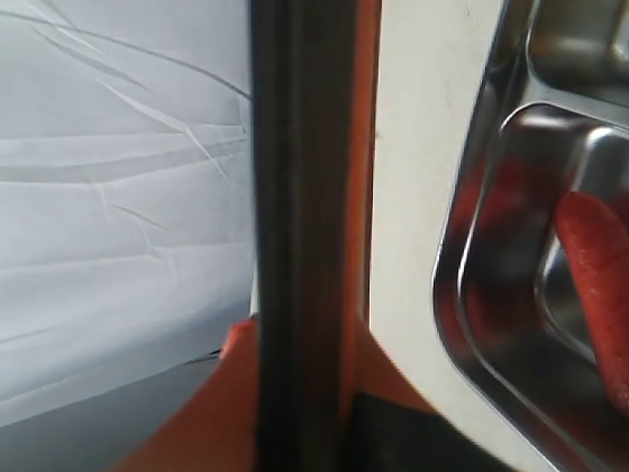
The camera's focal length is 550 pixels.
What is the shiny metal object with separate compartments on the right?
A divided metal tray

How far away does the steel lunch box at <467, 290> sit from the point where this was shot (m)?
0.283 meters.

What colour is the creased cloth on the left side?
Pale grey or white

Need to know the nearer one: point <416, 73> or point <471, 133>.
Point <471, 133>.

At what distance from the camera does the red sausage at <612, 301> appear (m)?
0.237 meters.

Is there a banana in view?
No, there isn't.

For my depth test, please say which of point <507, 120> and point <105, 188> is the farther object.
Point <105, 188>.

